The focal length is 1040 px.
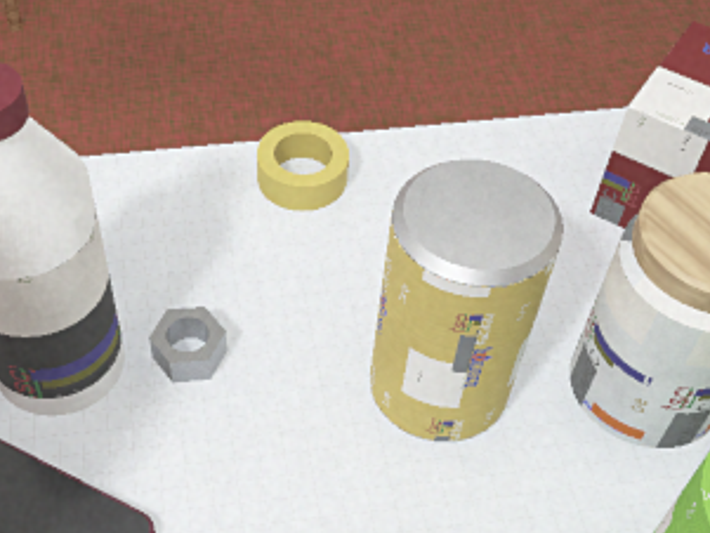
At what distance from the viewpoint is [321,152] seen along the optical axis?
587 mm

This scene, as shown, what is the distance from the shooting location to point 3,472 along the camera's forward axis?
0.445 meters

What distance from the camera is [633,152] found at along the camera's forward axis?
53.8 cm

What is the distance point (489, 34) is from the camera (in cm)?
217.2

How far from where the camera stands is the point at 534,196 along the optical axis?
41.4cm

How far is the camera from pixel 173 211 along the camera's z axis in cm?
56.4

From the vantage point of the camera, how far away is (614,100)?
206.1 centimetres

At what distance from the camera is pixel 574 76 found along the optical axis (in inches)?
82.68
